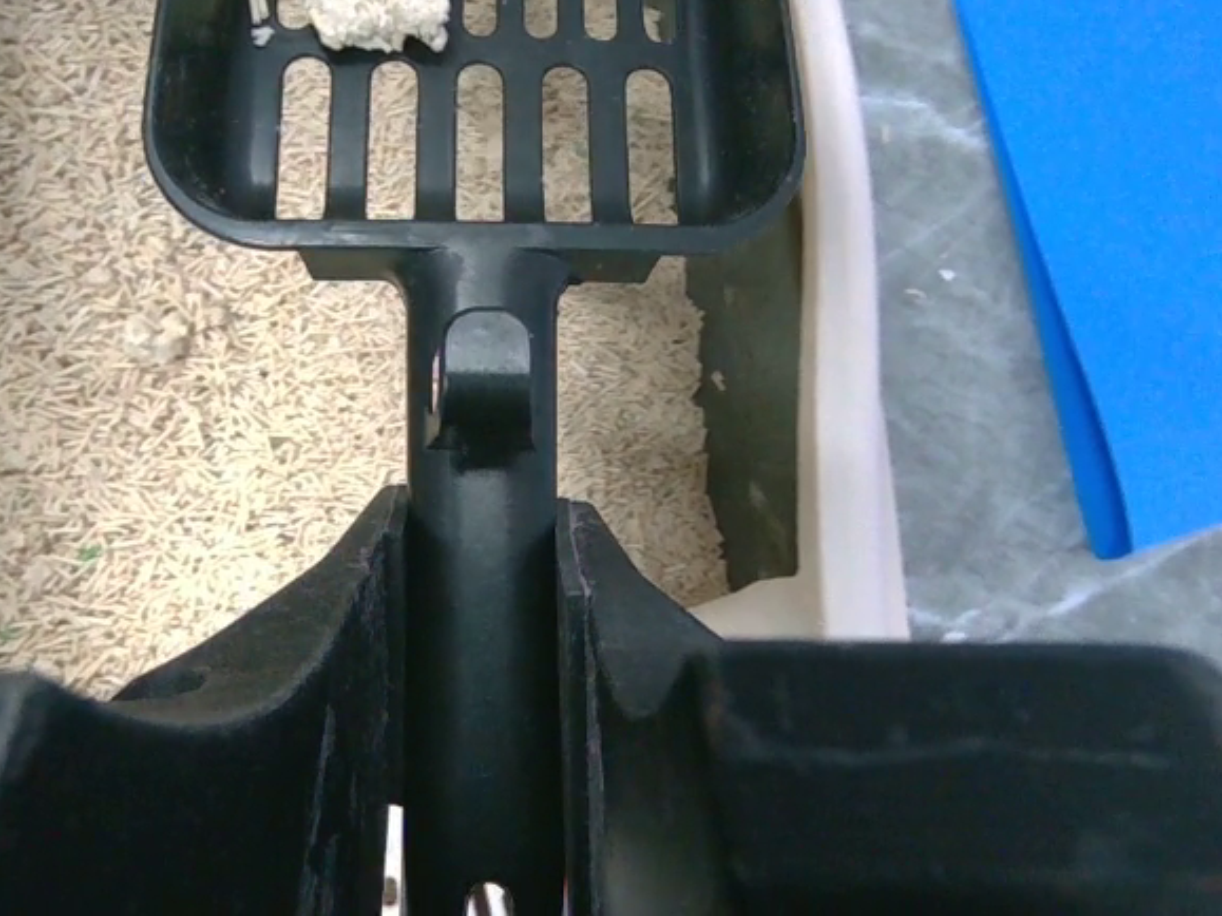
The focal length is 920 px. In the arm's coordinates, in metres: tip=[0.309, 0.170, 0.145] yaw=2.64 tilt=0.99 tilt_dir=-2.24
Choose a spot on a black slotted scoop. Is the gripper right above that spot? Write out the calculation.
Black slotted scoop: pixel (482, 273)
Spot straight below the gripper: (498, 520)
Offset right in the image ≈ -0.006 m
Offset up in the image ≈ 0.036 m
Image right, in the arm's axes = (cos(yaw), sin(yaw)) = (cos(2.64), sin(2.64)) = (-0.877, 0.481)
Image up, in the arm's axes = (-sin(yaw), cos(yaw)) = (-0.481, -0.877)
Move = offset right · image right + offset up · image up = -0.006 · (-0.877, 0.481) + 0.036 · (-0.481, -0.877) = (-0.012, -0.034) m
New position = tip + move = (0.309, 0.170) + (-0.012, -0.034) = (0.297, 0.136) m
Length of the move = √((-0.012)² + (-0.034)²) = 0.036 m
Lined up (within 0.02 m)? 0.036 ≥ 0.02, so no
